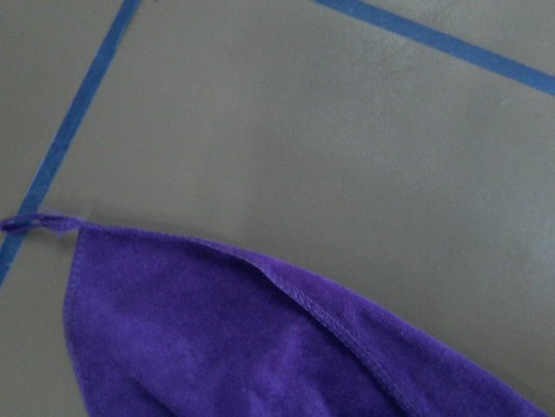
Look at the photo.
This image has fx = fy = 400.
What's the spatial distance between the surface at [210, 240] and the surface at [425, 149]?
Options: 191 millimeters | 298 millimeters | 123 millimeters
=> 123 millimeters
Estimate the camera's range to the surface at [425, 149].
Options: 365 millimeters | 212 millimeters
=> 212 millimeters
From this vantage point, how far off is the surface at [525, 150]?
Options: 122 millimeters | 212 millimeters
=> 212 millimeters
